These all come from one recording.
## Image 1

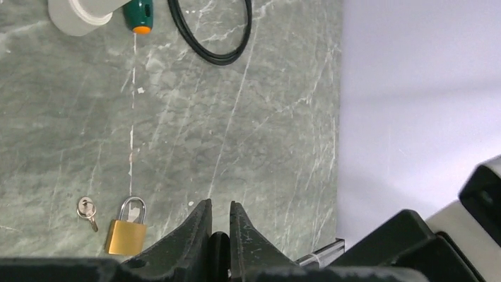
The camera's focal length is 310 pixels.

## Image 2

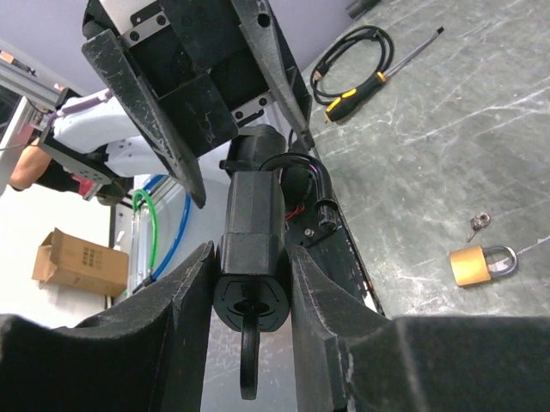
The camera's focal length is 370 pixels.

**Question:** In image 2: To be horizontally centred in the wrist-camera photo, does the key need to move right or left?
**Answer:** Left

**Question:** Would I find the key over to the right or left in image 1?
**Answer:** Left

